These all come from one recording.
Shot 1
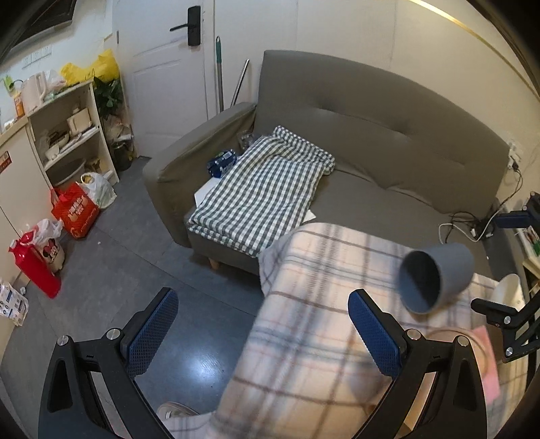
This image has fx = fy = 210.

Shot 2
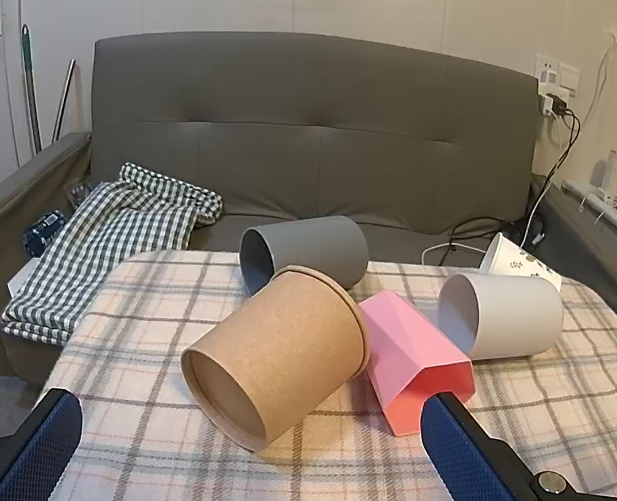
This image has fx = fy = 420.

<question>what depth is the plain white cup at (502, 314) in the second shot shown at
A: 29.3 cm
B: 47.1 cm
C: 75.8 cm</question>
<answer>A</answer>
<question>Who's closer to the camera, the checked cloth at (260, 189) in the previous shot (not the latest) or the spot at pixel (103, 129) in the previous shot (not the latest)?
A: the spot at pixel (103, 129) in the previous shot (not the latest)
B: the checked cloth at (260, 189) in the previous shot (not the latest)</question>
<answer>B</answer>
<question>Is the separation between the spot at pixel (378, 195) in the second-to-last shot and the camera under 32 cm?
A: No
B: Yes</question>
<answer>A</answer>
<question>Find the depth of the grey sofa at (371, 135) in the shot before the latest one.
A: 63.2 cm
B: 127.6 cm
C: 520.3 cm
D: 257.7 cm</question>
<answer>A</answer>
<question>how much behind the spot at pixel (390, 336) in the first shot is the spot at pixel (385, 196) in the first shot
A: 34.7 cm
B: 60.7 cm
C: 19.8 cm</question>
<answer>B</answer>
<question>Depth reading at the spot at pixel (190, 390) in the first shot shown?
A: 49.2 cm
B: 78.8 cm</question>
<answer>A</answer>
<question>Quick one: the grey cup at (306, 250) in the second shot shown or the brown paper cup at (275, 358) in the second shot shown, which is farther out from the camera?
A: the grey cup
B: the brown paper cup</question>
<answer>A</answer>
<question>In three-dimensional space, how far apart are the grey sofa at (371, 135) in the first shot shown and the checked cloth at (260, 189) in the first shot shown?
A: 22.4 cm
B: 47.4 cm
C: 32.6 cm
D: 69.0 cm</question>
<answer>B</answer>
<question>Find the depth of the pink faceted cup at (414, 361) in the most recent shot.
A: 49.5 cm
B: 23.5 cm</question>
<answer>B</answer>
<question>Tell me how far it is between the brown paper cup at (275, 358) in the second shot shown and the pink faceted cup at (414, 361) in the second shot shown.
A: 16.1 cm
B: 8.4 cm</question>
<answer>B</answer>
